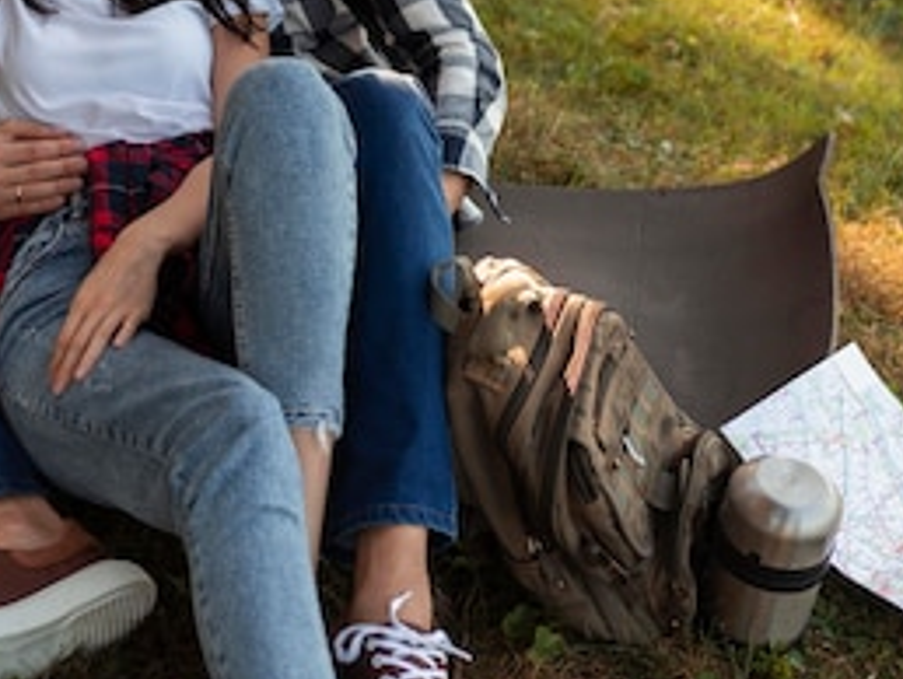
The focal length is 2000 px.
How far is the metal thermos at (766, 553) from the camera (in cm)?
305.3
